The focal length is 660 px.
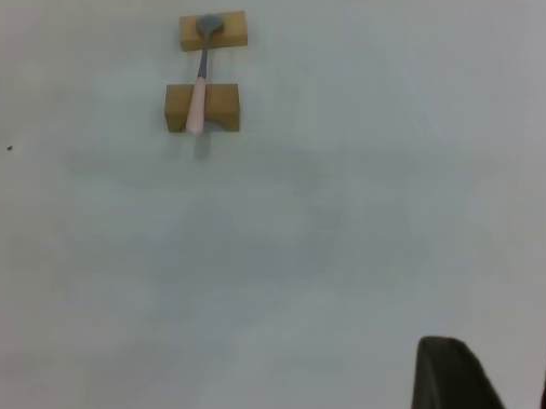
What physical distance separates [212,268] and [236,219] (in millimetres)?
44

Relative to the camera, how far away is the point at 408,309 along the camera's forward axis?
478 mm

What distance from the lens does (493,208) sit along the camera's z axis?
0.518 metres

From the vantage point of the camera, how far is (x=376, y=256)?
0.497 m

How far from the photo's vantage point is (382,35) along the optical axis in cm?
59.8

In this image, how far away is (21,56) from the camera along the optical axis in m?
0.575

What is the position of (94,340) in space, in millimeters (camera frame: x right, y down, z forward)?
(-126, 96, 460)

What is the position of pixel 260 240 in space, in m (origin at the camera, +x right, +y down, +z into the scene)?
(-0.010, 0.027, 0.500)

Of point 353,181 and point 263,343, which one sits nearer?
point 263,343

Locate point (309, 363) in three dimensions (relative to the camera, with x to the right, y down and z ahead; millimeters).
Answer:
(25, 110, 458)

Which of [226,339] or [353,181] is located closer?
[226,339]

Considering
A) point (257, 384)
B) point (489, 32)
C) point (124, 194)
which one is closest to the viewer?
point (257, 384)

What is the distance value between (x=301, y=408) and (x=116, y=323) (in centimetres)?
14.2

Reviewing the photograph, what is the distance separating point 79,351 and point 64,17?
1.028 ft

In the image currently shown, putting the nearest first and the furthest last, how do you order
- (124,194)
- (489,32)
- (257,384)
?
(257,384)
(124,194)
(489,32)

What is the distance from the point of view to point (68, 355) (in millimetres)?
454

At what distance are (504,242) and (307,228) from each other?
147 mm

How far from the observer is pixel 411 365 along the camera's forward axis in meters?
0.460

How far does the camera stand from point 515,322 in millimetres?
476

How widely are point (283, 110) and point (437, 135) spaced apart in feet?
0.419

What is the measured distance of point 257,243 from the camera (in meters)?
0.499

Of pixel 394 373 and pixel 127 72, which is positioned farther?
pixel 127 72

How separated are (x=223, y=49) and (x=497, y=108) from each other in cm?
24.0
